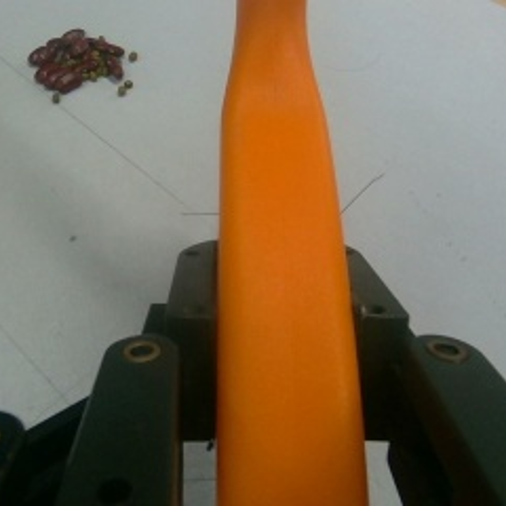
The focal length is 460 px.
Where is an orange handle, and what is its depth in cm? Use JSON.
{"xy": [289, 405], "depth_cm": 7.0}
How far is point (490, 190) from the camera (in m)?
0.24
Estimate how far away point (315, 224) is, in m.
0.08
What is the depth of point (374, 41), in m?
0.30
